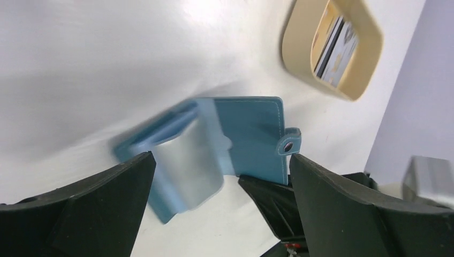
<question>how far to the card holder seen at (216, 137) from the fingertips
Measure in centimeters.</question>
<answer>7.8 cm</answer>
